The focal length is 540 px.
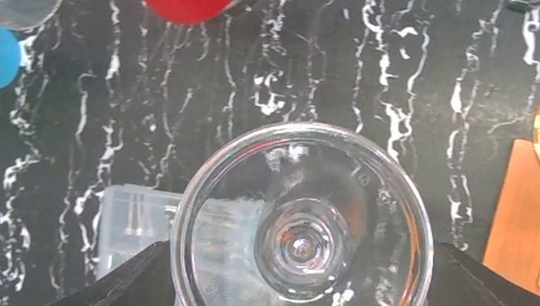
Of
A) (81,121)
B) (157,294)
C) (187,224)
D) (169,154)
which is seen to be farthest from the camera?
(81,121)

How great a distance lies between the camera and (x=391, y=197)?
0.150 m

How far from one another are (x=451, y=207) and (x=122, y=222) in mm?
328

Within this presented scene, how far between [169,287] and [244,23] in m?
0.461

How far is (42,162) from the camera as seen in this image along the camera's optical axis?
65.2 centimetres

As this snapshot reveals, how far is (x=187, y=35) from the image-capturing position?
23.00 inches

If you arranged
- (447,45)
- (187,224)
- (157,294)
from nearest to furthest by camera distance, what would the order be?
(157,294), (187,224), (447,45)

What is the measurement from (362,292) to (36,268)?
59.5cm

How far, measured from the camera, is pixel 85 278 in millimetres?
628

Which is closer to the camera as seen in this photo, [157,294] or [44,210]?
[157,294]

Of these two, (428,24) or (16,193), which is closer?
(428,24)

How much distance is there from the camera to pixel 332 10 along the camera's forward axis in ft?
1.728

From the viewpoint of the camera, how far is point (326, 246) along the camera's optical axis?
153 millimetres

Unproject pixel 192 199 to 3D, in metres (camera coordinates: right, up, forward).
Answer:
(-0.020, -0.013, 0.145)

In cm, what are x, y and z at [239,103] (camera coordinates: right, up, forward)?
(-3.0, 5.0, 56.1)

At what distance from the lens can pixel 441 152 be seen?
0.485 meters

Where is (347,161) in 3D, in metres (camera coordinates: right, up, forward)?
(0.022, -0.002, 0.150)

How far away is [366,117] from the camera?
51.2cm

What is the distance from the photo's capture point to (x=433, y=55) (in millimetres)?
490

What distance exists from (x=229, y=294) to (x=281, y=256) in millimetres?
18

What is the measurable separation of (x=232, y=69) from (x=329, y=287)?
0.435 m

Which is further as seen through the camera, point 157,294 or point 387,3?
point 387,3

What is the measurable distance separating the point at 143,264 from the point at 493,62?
43.0 centimetres
